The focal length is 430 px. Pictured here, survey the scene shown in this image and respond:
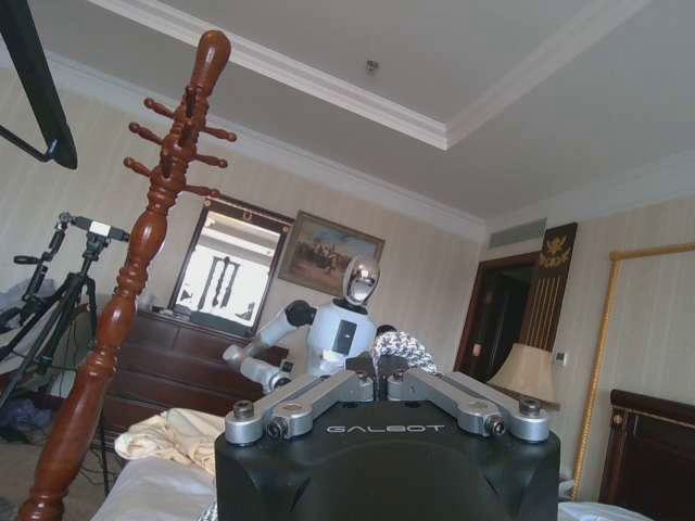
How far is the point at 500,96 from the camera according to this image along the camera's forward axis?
7.783ft

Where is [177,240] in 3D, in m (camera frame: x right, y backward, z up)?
(-1.345, -3.331, 0.199)

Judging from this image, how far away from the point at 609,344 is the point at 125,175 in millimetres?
3545

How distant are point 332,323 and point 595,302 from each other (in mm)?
1756

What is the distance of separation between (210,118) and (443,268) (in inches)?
94.55

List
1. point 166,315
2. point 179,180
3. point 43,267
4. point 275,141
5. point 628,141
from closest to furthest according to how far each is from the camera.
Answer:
1. point 179,180
2. point 43,267
3. point 628,141
4. point 166,315
5. point 275,141

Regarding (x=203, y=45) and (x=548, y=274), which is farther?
(x=548, y=274)

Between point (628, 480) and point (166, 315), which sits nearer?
point (628, 480)

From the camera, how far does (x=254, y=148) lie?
360.6 cm

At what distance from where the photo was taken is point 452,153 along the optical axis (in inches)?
118.63

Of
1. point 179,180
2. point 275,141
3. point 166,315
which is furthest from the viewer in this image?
point 275,141

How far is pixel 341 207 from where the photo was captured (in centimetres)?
376.5

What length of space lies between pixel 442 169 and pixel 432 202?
0.698 meters

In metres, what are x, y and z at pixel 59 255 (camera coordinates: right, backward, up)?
(-2.150, -3.137, 0.076)

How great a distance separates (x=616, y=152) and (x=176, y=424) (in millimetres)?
2648

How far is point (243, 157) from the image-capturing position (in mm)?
3575

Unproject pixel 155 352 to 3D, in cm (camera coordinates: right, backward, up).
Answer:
(-129.2, -283.5, -57.5)

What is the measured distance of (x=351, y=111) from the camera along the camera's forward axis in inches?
110.81

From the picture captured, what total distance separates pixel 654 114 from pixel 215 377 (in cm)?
296.3

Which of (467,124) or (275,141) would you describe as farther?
(275,141)

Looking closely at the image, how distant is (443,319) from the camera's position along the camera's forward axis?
3910 millimetres

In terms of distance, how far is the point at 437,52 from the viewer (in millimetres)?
2260

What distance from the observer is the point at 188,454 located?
1153 millimetres
